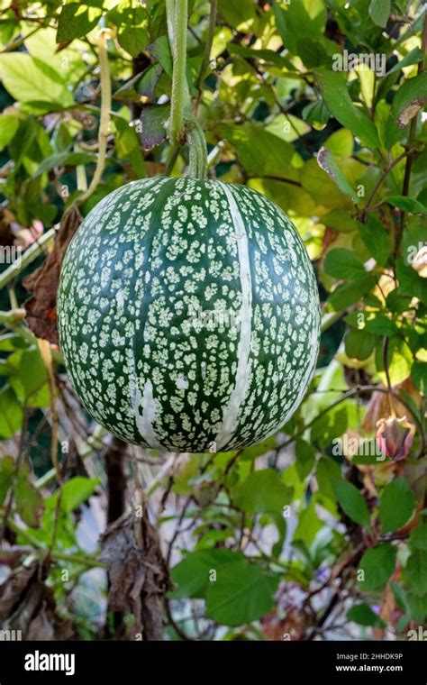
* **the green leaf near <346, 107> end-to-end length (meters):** 0.07
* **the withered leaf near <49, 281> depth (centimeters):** 108
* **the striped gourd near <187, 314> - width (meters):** 0.19
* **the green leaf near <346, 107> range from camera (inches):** 37
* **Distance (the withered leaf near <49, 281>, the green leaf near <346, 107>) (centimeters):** 30
